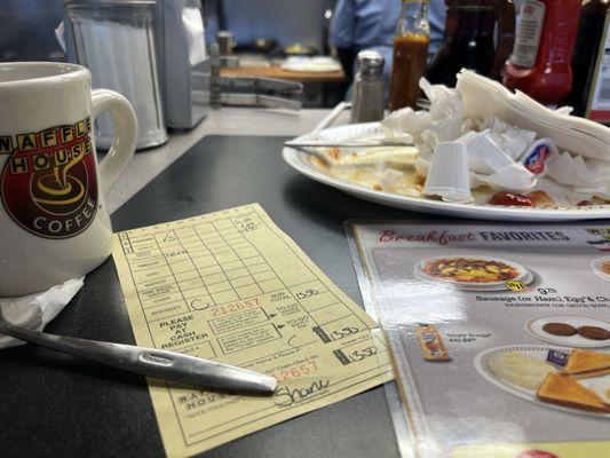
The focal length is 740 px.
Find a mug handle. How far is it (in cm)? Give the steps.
Position in the image: (120, 134)
Edges: (107, 195), (113, 91)
Size in pixels = √((113 − 107)² + (195 − 91)²) = 104 px
Real size ≈ 6.0 cm
Depth = focal length × real size / size in pixels = 740 × 6.0 / 104 = 42.7 cm
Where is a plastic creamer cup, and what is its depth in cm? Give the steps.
Position in the image: (449, 173)
Edges: (449, 142), (450, 200)
Size in pixels = √((450 − 449)² + (200 − 142)²) = 58 px
Real size ≈ 3.6 cm
Depth = focal length × real size / size in pixels = 740 × 3.6 / 58 = 45.9 cm
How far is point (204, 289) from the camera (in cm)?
37.4
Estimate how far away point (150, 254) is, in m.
0.410
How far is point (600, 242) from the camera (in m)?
0.433
